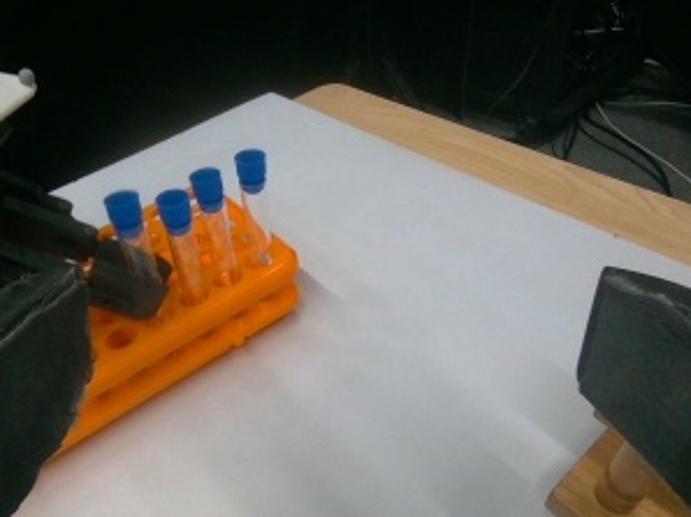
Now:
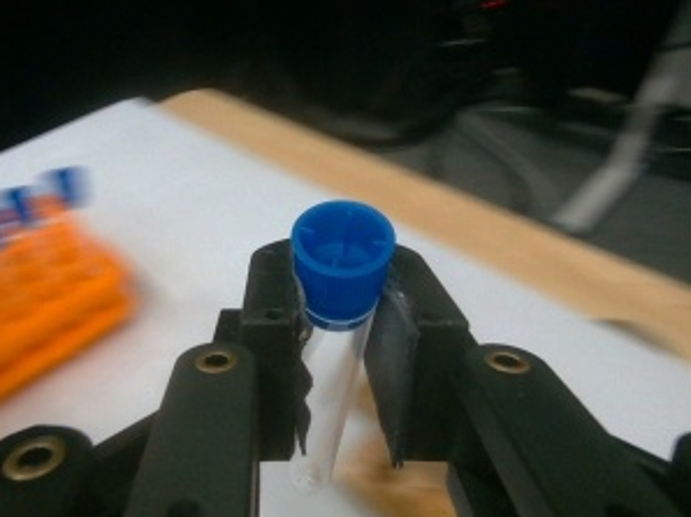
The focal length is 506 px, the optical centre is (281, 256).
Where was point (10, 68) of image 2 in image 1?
[143, 72]
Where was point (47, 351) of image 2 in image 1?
[220, 337]
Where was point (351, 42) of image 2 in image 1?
[475, 36]
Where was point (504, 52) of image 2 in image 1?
[649, 39]
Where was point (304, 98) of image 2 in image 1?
[421, 96]
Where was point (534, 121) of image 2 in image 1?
[686, 116]
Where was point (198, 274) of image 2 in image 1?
[360, 267]
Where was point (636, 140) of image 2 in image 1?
out of view
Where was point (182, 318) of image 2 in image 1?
[348, 312]
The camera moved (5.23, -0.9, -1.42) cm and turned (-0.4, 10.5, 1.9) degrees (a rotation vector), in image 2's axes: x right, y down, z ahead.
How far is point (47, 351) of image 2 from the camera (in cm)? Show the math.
Match in image 1: (220, 337)
Lens distortion: small
Corrected for the turn = (220, 337) rotated by (0.4, -10.5, -1.9) degrees = (126, 340)
Shift in x = 126 - 47 = 79 px
Pixels from centre = 126 - 281 = -155 px
Depth = (focal length * move right - pixels from centre * move ahead) / shift = (506 * 5.23 - (-155) * (-1.42)) / 79 = (2646.38 - 220.1) / 79 = 2426.28 / 79 = 30.7 cm
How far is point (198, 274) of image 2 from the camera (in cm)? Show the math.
Match in image 1: (360, 267)
Lens distortion: small
Corrected for the turn = (360, 267) rotated by (0.4, -10.5, -1.9) degrees = (267, 262)
Shift in x = 267 - 198 = 69 px
Pixels from centre = 267 - 281 = -14 px
Depth = (focal length * move right - pixels from centre * move ahead) / shift = (506 * 5.23 - (-14) * (-1.42)) / 69 = (2646.38 - 19.88) / 69 = 2626.5 / 69 = 38.1 cm
